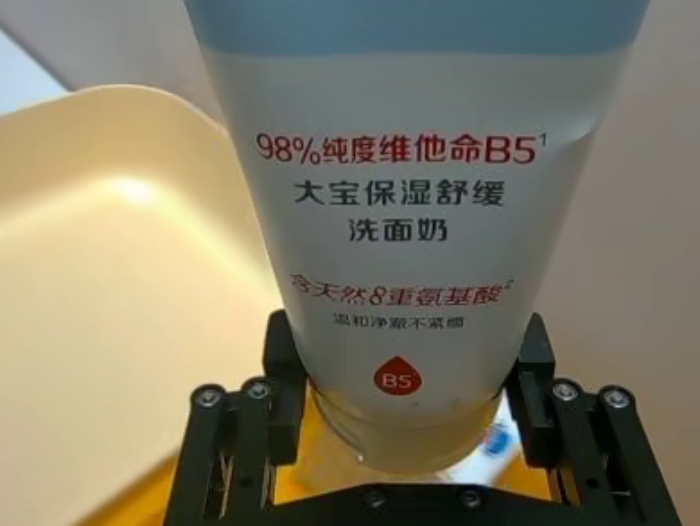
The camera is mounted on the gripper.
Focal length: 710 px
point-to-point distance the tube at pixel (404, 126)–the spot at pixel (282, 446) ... 8 cm
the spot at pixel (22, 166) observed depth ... 46 cm
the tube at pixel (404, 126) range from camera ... 9 cm
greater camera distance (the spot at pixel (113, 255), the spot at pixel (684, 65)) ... the spot at pixel (113, 255)
